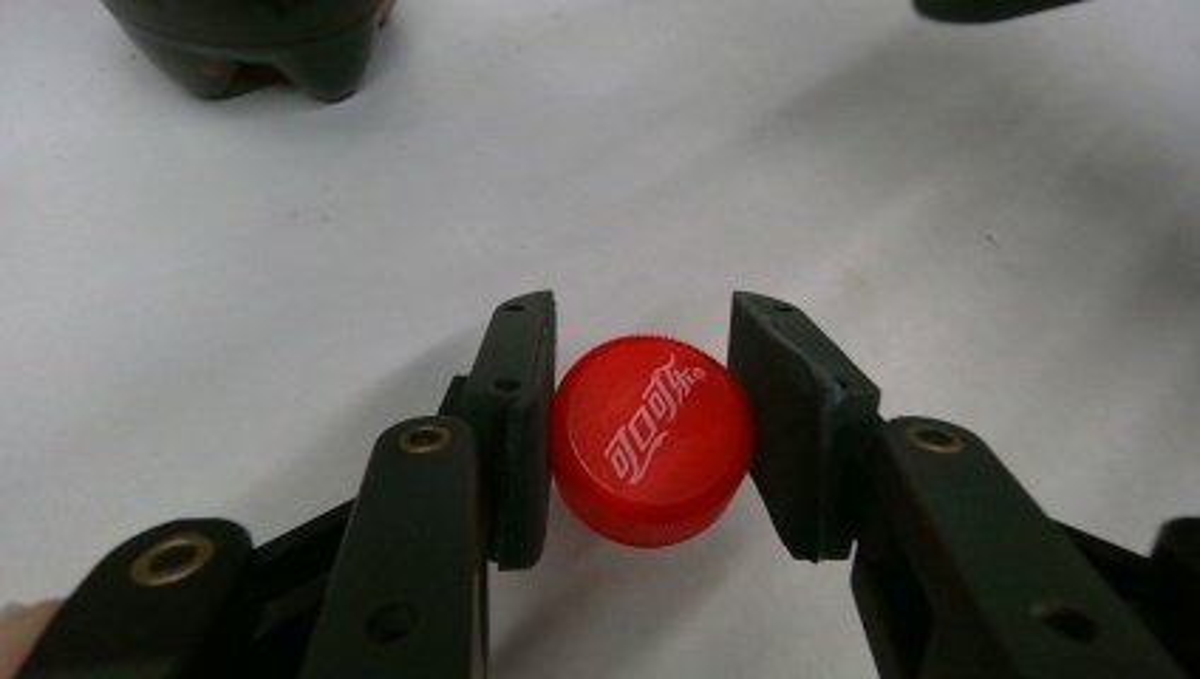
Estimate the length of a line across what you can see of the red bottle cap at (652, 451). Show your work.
Real size ≈ 3.1 cm
Opposite edges: (652, 335), (652, 547)
Size in the image = 547 − 335 = 212 px
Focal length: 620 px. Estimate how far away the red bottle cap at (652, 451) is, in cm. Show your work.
Distance from the camera = focal length × real size ÷ size in the image = 620 × 3.1 ÷ 212 = 9.1 cm
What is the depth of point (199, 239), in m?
0.124
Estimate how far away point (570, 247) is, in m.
0.143
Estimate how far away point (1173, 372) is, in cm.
17.2
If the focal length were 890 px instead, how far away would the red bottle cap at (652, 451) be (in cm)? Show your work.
Distance from the camera = focal length × real size ÷ size in the image = 890 × 3.1 ÷ 212 = 13.0 cm
